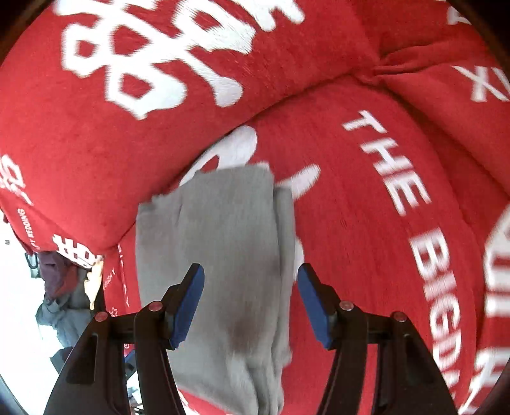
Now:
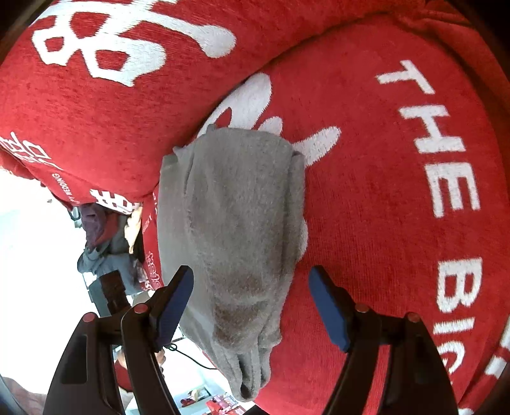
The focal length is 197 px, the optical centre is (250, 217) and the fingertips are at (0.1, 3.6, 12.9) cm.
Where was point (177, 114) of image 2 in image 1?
[170, 156]
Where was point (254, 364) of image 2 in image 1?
[270, 385]
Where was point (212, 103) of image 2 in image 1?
[200, 151]
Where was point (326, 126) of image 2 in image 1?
[307, 165]
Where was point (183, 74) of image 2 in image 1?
[191, 117]
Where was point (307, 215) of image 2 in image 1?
[299, 237]
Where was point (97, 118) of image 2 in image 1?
[93, 147]
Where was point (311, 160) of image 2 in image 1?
[298, 193]
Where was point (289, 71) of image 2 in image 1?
[272, 123]
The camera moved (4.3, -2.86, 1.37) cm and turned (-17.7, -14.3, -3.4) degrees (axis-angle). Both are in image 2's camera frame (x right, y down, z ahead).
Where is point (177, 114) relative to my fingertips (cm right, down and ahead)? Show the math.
Same point in image 1: (170, 156)
Lens distortion: too large to triangulate
Depth ≈ 18.9 cm
Right of the camera ≈ -8.3 cm
Down from the camera ≈ -11.7 cm
Offset = (right, down, depth) - fingertips = (-8.3, -11.7, 18.9) - (0.1, 3.6, 12.9) = (-8.4, -15.3, 6.0) cm
Between the fingers? no
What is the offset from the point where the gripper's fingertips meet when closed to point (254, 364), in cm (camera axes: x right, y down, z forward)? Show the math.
Same point in image 1: (270, 385)
Lens distortion: too large to triangulate
Depth ≈ 14.2 cm
Right of the camera ≈ 0.4 cm
Down from the camera ≈ 13.3 cm
Offset = (right, down, depth) - fingertips = (0.4, 13.3, 14.2) - (0.1, 3.6, 12.9) = (0.3, 9.7, 1.3) cm
Between the fingers? no
